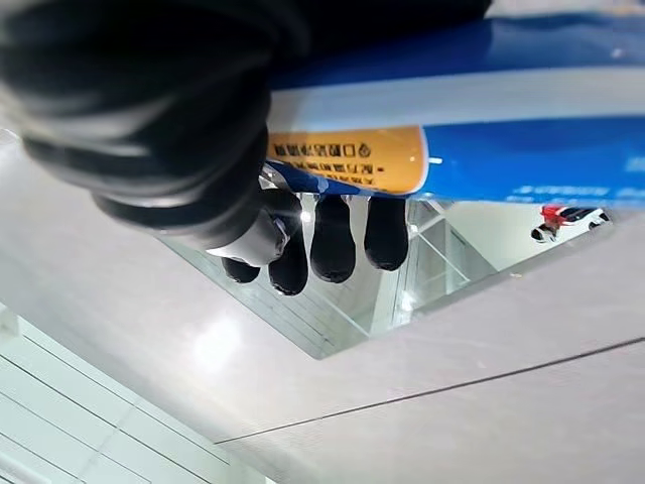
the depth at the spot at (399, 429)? It's about 66.7 centimeters away.
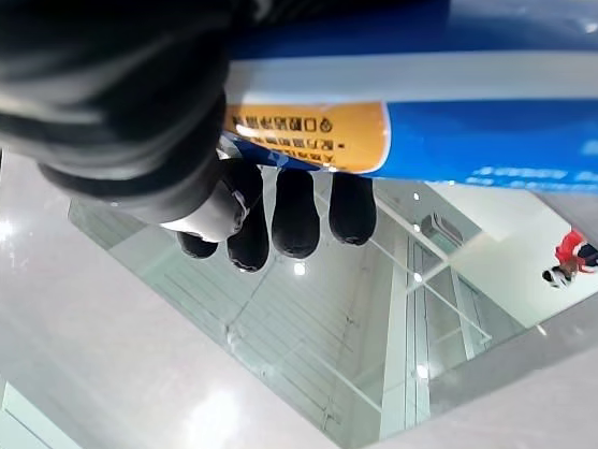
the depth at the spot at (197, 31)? It's about 6.1 centimeters away.
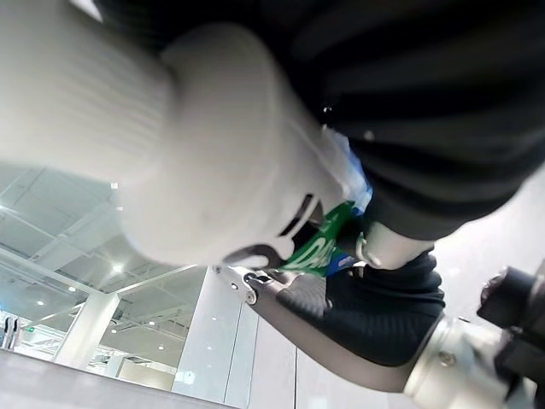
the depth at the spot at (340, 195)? It's about 12.0 centimeters away.
